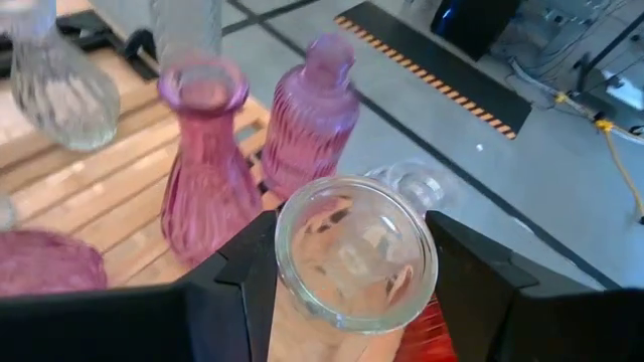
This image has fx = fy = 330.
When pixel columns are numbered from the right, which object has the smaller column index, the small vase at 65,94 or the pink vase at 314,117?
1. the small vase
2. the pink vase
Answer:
2. the pink vase
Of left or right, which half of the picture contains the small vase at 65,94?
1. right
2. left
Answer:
2. left
